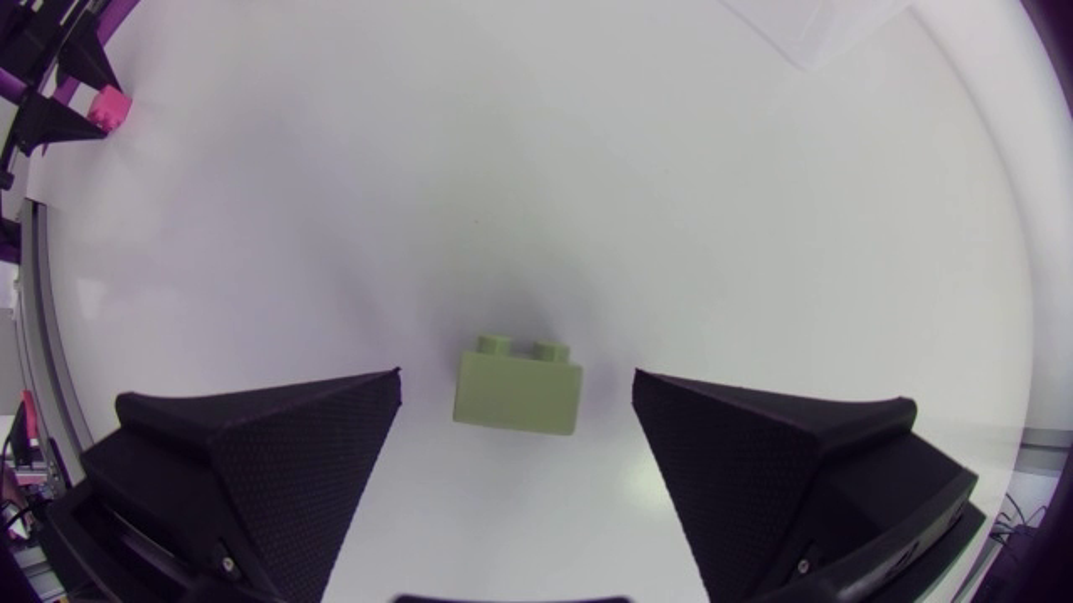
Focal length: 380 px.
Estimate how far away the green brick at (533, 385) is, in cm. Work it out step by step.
Actual size ≈ 3.0 cm
Edge pixels: (459, 377), (579, 391)
Size in pixels = √((579 − 459)² + (391 − 377)²) = 121 px
Distance from the camera = focal length × actual size / size in pixels = 380 × 3.0 / 121 = 9.4 cm
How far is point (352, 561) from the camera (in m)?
0.114
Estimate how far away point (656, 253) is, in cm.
12.9
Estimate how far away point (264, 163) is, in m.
0.134
